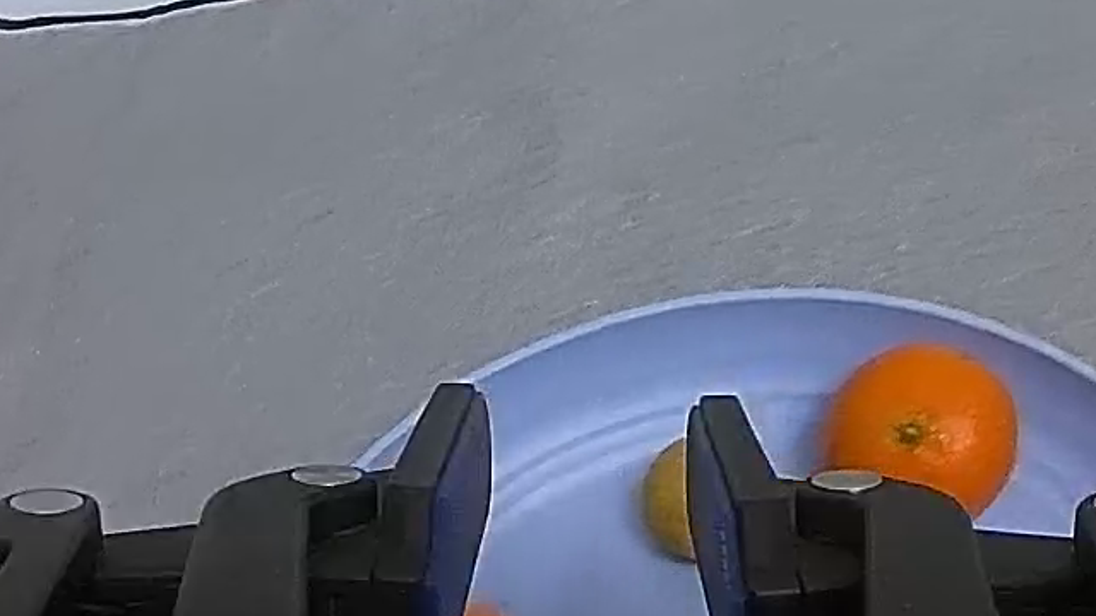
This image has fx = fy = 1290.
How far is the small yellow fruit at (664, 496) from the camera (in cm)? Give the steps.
Physical span ≈ 2.2 cm
Edges: (661, 450), (668, 554)
Apparent span = sqrt((668 - 661)^2 + (554 - 450)^2) = 104 px
Distance from the camera = focal length * physical span / apparent span = 1290 * 2.2 / 104 = 27.3 cm
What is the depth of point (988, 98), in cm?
33.4
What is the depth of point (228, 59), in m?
0.401
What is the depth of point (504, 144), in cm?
35.3
